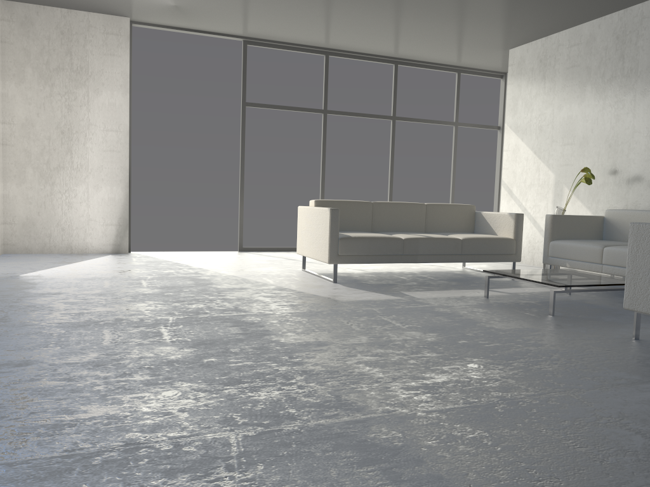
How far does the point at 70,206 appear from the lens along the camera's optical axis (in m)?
5.88

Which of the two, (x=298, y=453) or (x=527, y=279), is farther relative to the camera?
(x=527, y=279)

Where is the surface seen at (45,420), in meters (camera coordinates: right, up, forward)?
(-0.80, -0.51, 1.61)

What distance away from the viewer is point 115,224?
605 cm

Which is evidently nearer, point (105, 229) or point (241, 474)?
point (241, 474)

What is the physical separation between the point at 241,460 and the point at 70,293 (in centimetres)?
265

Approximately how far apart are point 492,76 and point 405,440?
720 centimetres

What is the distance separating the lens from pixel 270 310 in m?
3.29

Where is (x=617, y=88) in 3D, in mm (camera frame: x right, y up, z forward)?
(2730, 1449, 5257)

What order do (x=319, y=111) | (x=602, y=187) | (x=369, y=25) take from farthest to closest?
(x=319, y=111)
(x=369, y=25)
(x=602, y=187)

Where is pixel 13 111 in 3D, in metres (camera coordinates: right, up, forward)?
(-3.11, 1.32, 5.61)

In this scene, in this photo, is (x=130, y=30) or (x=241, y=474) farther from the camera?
(x=130, y=30)

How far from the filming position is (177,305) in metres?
3.35

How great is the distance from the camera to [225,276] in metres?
4.64

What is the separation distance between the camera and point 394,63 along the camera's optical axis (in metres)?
7.26

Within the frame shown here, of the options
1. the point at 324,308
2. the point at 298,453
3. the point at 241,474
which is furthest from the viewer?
the point at 324,308

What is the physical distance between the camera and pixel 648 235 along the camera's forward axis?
2.70 meters

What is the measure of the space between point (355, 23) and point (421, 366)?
180 inches

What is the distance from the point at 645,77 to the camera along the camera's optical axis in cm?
498

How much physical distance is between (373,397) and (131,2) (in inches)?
197

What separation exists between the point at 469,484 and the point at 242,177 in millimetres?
5670

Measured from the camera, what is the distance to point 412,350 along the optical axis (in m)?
2.50

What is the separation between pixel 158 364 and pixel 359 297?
187 cm
